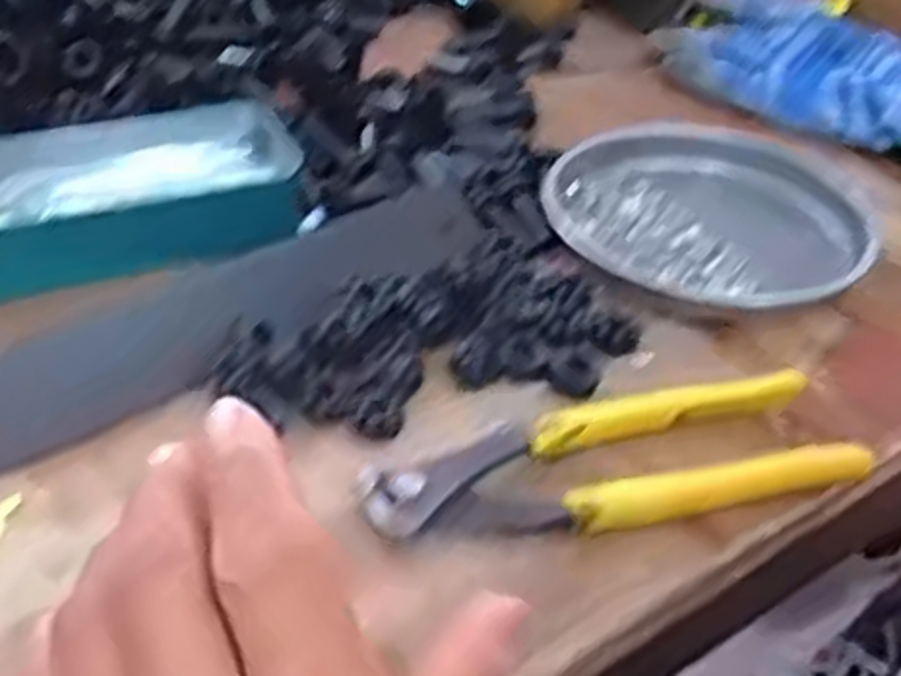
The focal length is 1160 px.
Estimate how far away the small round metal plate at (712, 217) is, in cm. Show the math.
Opposite edges: (541, 182), (882, 251)
Physical size parallel to the image plane ≈ 14.9 cm
Size in pixels = √((882 − 541)² + (251 − 182)²) = 348 px
Distance from the camera = focal length × physical size / size in pixels = 1160 × 14.9 / 348 = 49.7 cm
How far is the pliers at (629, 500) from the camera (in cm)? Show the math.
Opposite edges: (379, 536), (863, 445)
Physical size parallel to the image plane ≈ 16.2 cm
Size in pixels = √((863 − 379)² + (536 − 445)²) = 492 px
Distance from the camera = focal length × physical size / size in pixels = 1160 × 16.2 / 492 = 38.2 cm
